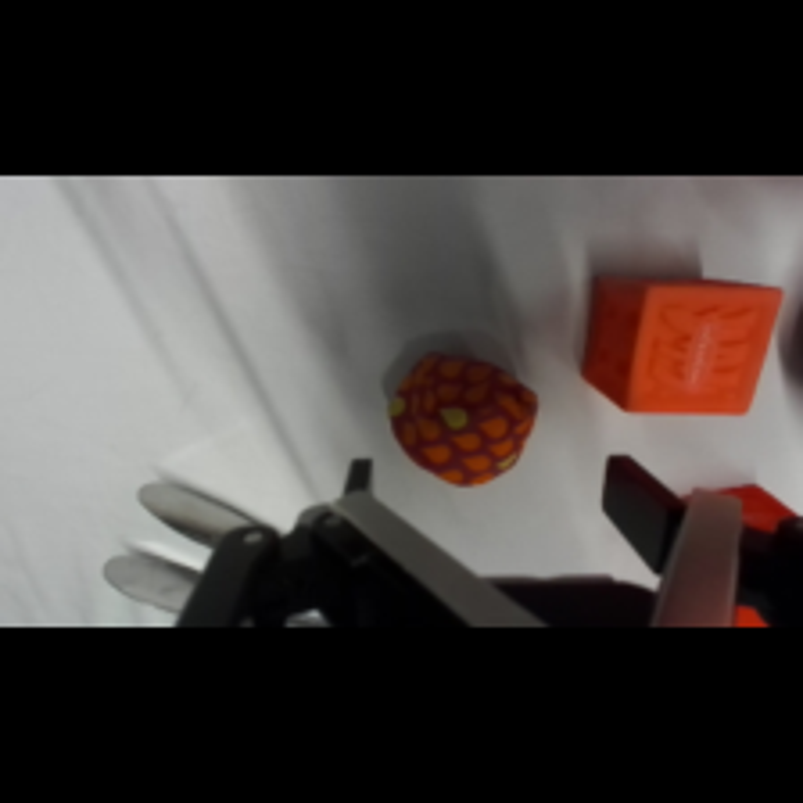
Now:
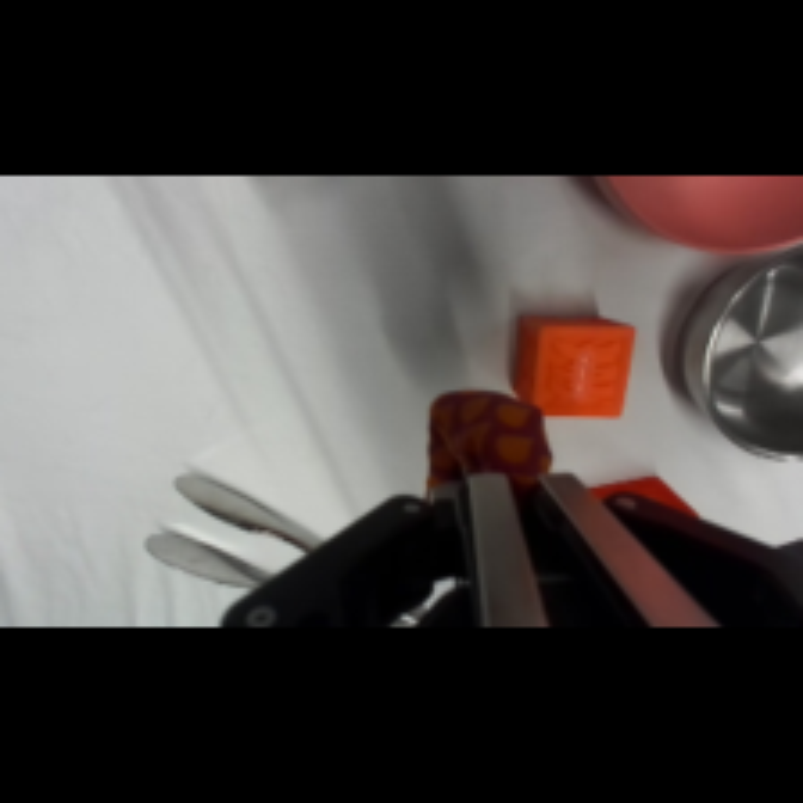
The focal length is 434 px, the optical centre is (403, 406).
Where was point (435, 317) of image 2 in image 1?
[485, 277]
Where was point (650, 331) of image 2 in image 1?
hidden
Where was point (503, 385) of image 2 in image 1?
[570, 369]
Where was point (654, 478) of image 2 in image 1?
[753, 486]
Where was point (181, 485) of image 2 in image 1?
[145, 497]
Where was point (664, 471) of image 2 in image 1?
[767, 477]
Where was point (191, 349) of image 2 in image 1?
[156, 318]
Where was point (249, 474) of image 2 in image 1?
[236, 482]
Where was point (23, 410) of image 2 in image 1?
out of view
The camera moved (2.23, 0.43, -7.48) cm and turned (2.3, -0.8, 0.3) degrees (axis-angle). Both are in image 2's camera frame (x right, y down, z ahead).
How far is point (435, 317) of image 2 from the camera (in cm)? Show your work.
Match in image 1: (485, 277)
Lens distortion: small
Corrected for the turn = (485, 277) rotated by (-2.3, 0.8, -0.3) degrees = (490, 295)
Shift in x = 490 − 435 = 55 px
Pixels from centre = 490 − 403 = 87 px
Depth = (focal length × move right − pixels from centre × move ahead) ÷ shift = (434 × 2.23 − 87 × (-7.48)) ÷ 55 = (967.82 − (-650.76)) ÷ 55 = 1618.58 ÷ 55 = 29.4 cm
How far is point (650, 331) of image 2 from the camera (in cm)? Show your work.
Match in image 1: hidden, so can't triangulate
Depth ≈ 30.0 cm
